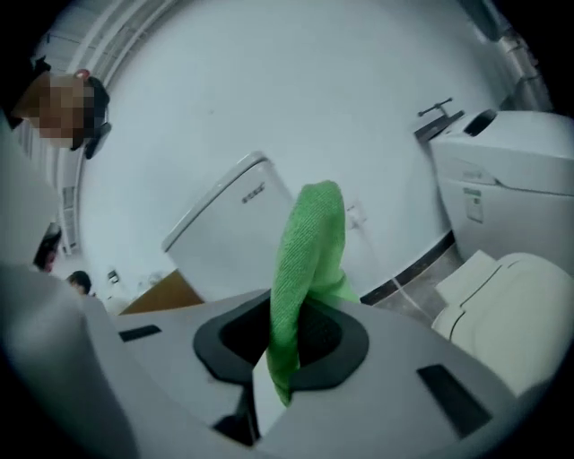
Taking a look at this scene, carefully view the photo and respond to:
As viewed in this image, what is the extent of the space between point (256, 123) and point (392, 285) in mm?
871

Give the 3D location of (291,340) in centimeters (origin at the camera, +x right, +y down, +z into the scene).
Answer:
(0.3, 8.5, 8.2)

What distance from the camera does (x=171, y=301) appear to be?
12.04 inches

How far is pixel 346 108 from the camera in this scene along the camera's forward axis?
334mm

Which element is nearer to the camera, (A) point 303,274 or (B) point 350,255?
(A) point 303,274

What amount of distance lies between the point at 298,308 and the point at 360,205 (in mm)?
424

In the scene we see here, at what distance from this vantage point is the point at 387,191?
0.391m

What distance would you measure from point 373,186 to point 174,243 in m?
0.596

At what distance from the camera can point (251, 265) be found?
271mm

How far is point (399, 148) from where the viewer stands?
1.131 ft

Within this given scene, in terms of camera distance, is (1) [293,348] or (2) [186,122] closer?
(1) [293,348]

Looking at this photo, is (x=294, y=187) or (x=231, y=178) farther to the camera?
(x=294, y=187)

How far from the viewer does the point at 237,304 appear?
0.240ft

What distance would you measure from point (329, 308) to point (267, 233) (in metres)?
0.190

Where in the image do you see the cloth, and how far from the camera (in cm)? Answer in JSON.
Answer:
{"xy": [308, 255], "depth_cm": 8.4}

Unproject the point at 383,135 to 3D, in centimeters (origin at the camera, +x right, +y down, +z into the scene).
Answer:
(31.6, -29.5, 34.2)

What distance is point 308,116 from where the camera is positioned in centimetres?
35.6

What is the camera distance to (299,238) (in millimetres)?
83
